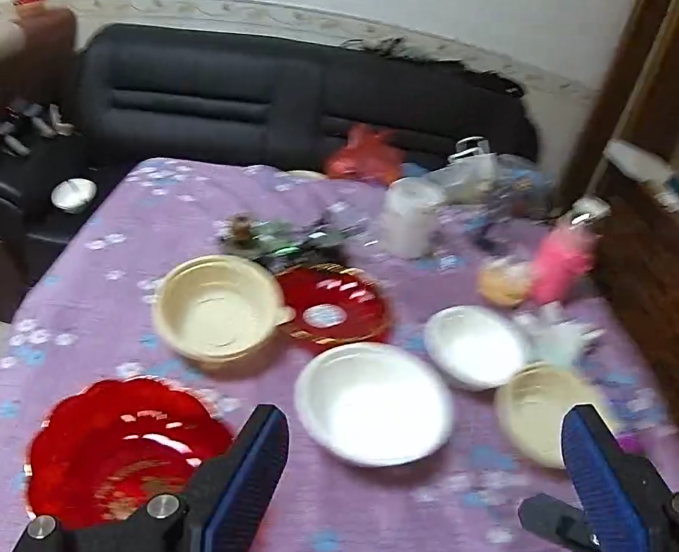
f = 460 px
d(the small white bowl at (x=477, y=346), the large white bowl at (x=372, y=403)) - 18 cm
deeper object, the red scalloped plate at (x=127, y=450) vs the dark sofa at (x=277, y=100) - The dark sofa
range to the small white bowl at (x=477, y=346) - 59 cm
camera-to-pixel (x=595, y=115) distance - 160 cm
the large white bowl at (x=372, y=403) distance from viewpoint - 50 cm
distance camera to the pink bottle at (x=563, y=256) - 66 cm
